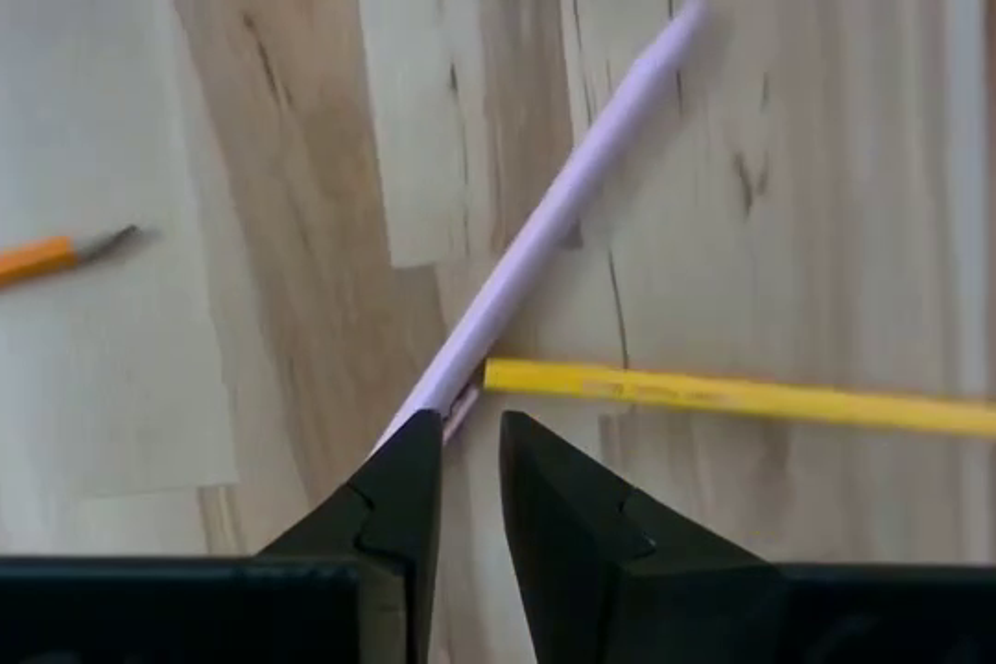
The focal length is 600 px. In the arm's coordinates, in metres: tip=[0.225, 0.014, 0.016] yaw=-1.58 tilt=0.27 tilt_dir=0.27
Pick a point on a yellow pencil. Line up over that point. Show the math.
Yellow pencil: at (591, 380)
Going straight down, the gripper lands at: (478, 405)
Gap right in the image ≈ 0.026 m
Gap up in the image ≈ 0.006 m
Image right, in the arm's axes = (cos(yaw), sin(yaw)) = (cos(-1.58), sin(-1.58)) = (-0.009, -1.000)
Image up, in the arm's axes = (-sin(yaw), cos(yaw)) = (1.000, -0.009)
Move = gap right * image right + gap up * image up = 0.026 * (-0.009, -1.000) + 0.006 * (1.000, -0.009) = (0.006, -0.026) m
Target = tip + move = (0.225, 0.014) + (0.006, -0.026) = (0.231, -0.012) m
Distance to move = sqrt(0.006^2 + (-0.026)^2) = 0.027 m
Lined up before moving (within 0.02 m)? 0.027 >= 0.02, so no
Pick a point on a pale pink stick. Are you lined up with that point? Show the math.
Pale pink stick: at (487, 314)
Going straight down, the gripper lands at: (478, 405)
Gap right in the image ≈ 0.003 m
Gap up in the image ≈ 0.021 m
Image right, in the arm's axes = (cos(yaw), sin(yaw)) = (cos(-1.58), sin(-1.58)) = (-0.009, -1.000)
Image up, in the arm's axes = (-sin(yaw), cos(yaw)) = (1.000, -0.009)
Move = gap right * image right + gap up * image up = 0.003 * (-0.009, -1.000) + 0.021 * (1.000, -0.009) = (0.021, -0.003) m
Target = tip + move = (0.225, 0.014) + (0.021, -0.003) = (0.246, 0.011) m
Distance to move = sqrt(0.021^2 + (-0.003)^2) = 0.021 m
Lined up (within 0.02 m)? 0.021 >= 0.02, so no
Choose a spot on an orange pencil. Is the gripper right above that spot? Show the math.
Orange pencil: at (37, 259)
Going straight down, the gripper lands at: (478, 405)
Gap right in the image ≈ -0.106 m
Gap up in the image ≈ 0.035 m
Image right, in the arm's axes = (cos(yaw), sin(yaw)) = (cos(-1.58), sin(-1.58)) = (-0.009, -1.000)
Image up, in the arm's axes = (-sin(yaw), cos(yaw)) = (1.000, -0.009)
Move = gap right * image right + gap up * image up = -0.106 * (-0.009, -1.000) + 0.035 * (1.000, -0.009) = (0.036, 0.106) m
Target = tip + move = (0.225, 0.014) + (0.036, 0.106) = (0.261, 0.120) m
Distance to move = sqrt(0.036^2 + 0.106^2) = 0.112 m
Lined up (within 0.02 m)? 0.112 >= 0.02, so no
